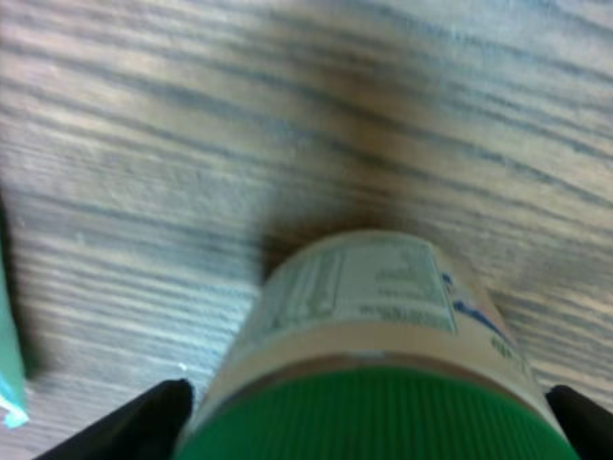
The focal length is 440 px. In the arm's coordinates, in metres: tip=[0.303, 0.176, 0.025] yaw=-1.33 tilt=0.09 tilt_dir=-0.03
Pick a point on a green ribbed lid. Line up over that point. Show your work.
Green ribbed lid: pixel (374, 423)
Where the gripper would land: (367, 329)
Offset right in the image ≈ 0.000 m
Offset up in the image ≈ 0.027 m (as if seen from straight overhead; perspective puts the point's pixel below the landing spot)
Image right, in the arm's axes = (cos(yaw), sin(yaw)) = (cos(-1.33), sin(-1.33)) = (0.238, -0.971)
Image up, in the arm's axes = (-sin(yaw), cos(yaw)) = (0.971, 0.238)
Move = offset right × image right + offset up × image up = 0.000 × (0.238, -0.971) + 0.027 × (0.971, 0.238) = (0.026, 0.006) m
New position = tip + move = (0.303, 0.176) + (0.026, 0.006) = (0.329, 0.182) m
Length of the move = √(0.026² + 0.006²) = 0.027 m
Lined up to begin with (within 0.02 m)? 0.027 ≥ 0.02, so no
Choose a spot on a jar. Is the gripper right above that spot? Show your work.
Jar: pixel (362, 295)
Where the gripper would land: (367, 329)
Offset right in the image ≈ -0.002 m
Offset up in the image ≈ 0.030 m
Image right, in the arm's axes = (cos(yaw), sin(yaw)) = (cos(-1.33), sin(-1.33)) = (0.238, -0.971)
Image up, in the arm's axes = (-sin(yaw), cos(yaw)) = (0.971, 0.238)
Move = offset right × image right + offset up × image up = -0.002 × (0.238, -0.971) + 0.030 × (0.971, 0.238) = (0.029, 0.009) m
New position = tip + move = (0.303, 0.176) + (0.029, 0.009) = (0.332, 0.185) m
Length of the move = √(0.029² + 0.009²) = 0.030 m
Lined up (within 0.02 m)? 0.030 ≥ 0.02, so no
